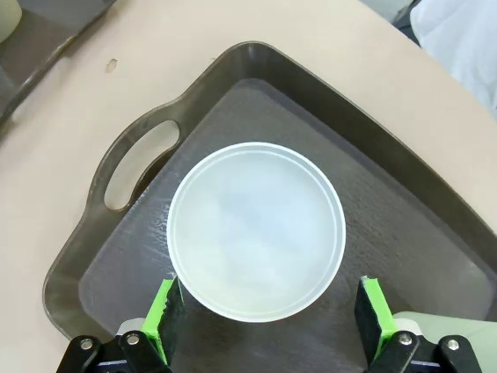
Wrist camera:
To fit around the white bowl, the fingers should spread 11.3cm.
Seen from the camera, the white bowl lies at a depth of 24.1cm.
